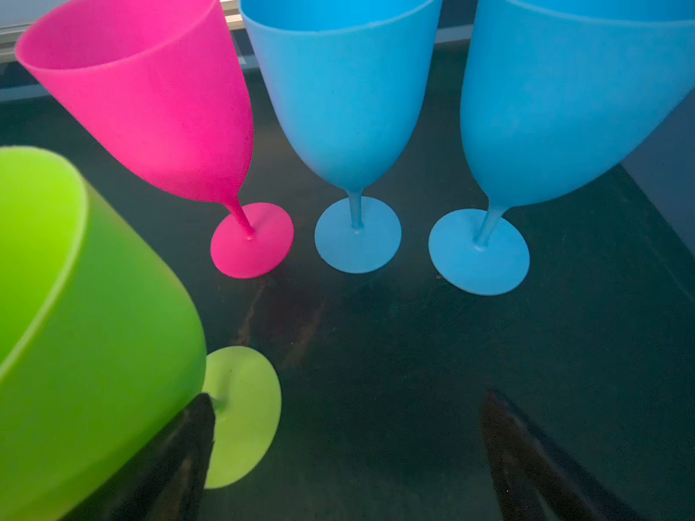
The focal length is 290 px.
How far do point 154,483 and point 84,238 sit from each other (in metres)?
0.051

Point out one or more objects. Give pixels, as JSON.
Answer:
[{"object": "pink glass", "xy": [156, 103]}, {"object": "green glass", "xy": [34, 316]}]

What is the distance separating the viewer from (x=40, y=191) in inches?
3.28

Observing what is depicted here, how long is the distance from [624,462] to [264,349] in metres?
0.216

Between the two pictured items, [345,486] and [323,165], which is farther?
[345,486]

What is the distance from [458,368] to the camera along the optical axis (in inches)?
7.75

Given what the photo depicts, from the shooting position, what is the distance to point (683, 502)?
16.0cm

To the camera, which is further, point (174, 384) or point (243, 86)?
point (243, 86)

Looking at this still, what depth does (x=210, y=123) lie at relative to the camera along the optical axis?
0.132 metres

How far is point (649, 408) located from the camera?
0.587ft

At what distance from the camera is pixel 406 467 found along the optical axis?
175mm

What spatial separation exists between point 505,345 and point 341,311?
112mm

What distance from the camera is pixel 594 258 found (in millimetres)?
225

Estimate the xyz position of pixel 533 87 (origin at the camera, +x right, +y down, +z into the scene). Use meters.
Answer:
(0.066, -0.057, 0.101)

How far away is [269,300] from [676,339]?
0.272 m

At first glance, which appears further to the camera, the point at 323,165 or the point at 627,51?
the point at 323,165

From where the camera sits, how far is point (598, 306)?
0.208 metres

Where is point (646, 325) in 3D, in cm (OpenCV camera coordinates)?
(19.6, 3.9, 20.0)
